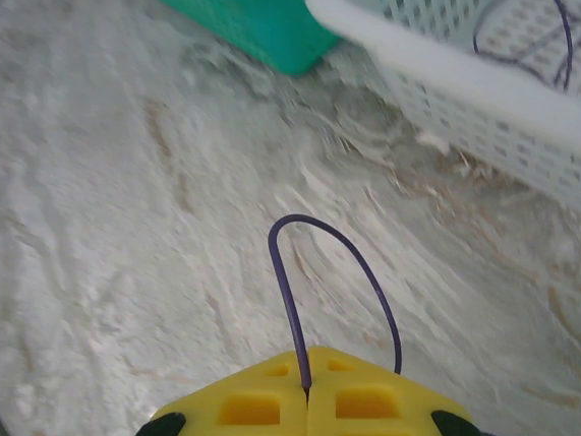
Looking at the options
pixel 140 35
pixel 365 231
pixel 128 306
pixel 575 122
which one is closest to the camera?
pixel 575 122

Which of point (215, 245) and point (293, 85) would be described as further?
point (293, 85)

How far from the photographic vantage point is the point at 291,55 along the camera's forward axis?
260mm

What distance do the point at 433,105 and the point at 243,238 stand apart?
0.433ft

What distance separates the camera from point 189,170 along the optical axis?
28.2 cm

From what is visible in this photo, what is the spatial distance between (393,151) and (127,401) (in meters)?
0.212

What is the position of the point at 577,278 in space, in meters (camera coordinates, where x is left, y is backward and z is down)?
(-0.139, -0.186, 0.030)

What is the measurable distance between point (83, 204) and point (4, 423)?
0.144 metres

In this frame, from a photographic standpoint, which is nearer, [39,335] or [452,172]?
[452,172]

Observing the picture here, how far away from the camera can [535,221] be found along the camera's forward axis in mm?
203

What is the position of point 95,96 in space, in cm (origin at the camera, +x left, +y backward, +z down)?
(16.9, -34.6, -10.6)

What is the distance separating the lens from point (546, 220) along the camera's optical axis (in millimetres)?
202

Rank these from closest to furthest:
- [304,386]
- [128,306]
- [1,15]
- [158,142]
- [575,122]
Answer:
[304,386], [575,122], [128,306], [158,142], [1,15]

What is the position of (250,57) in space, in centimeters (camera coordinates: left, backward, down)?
(3.1, -31.3, -12.7)

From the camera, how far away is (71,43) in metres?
0.391

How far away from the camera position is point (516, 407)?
0.172 metres

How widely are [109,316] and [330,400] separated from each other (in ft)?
0.721

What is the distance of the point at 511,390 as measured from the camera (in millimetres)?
175

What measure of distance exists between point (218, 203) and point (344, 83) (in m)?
0.121

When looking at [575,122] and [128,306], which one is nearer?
[575,122]

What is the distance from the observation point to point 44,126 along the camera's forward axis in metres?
0.347

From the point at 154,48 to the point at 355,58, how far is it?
0.184 m

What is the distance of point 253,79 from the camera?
11.88 inches
